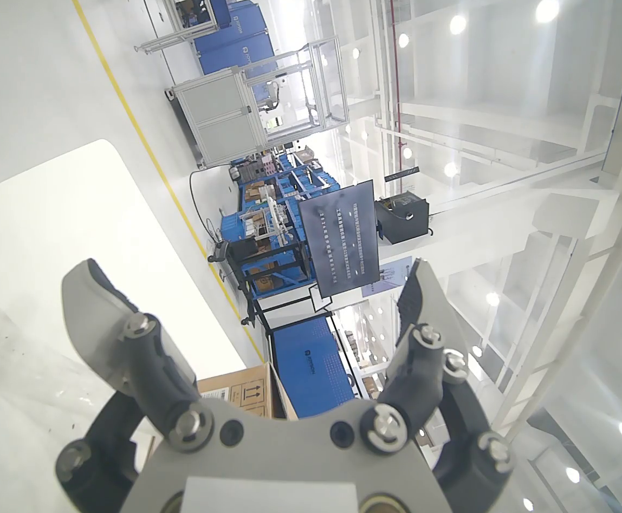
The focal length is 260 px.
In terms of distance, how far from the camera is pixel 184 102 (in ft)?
9.235

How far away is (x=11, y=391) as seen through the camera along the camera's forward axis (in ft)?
0.556

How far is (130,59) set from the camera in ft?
6.608

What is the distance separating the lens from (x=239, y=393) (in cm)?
35.6

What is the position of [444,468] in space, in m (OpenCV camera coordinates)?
(0.035, 0.056, 0.068)

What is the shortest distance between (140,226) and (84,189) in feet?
0.380

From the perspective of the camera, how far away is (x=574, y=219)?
3172mm

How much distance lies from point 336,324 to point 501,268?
274.1 cm

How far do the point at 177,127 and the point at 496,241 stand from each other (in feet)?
15.304

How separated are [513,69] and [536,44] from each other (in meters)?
0.348

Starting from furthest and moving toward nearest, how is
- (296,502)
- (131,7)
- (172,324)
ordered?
(131,7) → (172,324) → (296,502)

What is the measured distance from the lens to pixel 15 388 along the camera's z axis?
6.81 inches

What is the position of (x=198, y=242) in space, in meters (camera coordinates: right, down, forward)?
(-1.109, -0.138, 2.476)

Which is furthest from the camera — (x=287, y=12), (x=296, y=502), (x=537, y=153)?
(x=287, y=12)

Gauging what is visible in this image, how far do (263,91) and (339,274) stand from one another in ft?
8.964

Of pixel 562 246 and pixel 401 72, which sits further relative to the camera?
pixel 401 72

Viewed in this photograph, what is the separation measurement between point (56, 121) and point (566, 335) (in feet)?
19.413

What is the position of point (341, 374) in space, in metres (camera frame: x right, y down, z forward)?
(0.397, 1.562, 3.485)

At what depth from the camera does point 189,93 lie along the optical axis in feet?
9.152

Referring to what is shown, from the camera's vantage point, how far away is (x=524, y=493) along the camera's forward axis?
12.983 feet

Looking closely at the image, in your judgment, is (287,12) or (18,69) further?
(287,12)

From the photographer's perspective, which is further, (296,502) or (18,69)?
(18,69)

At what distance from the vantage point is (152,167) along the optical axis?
1.949m
